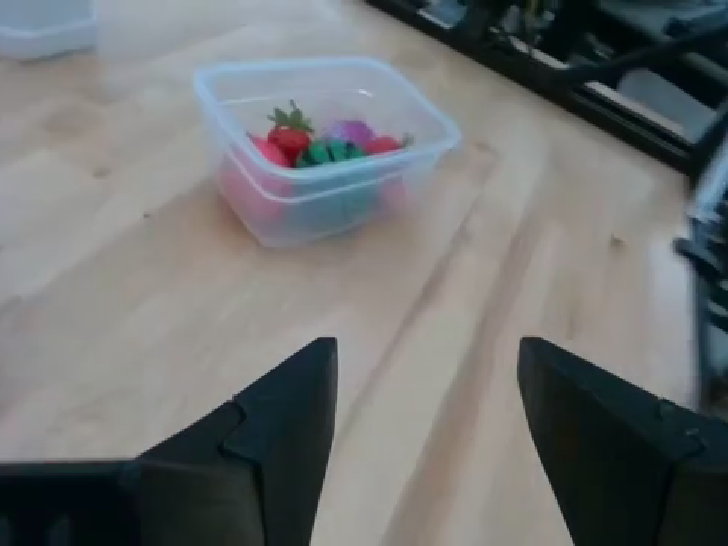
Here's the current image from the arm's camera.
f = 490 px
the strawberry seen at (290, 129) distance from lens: 37.2 centimetres
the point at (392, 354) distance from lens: 32.8 centimetres
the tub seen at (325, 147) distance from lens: 36.3 centimetres
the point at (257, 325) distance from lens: 31.5 centimetres
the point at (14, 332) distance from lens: 27.0 centimetres
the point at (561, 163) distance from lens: 58.1 centimetres
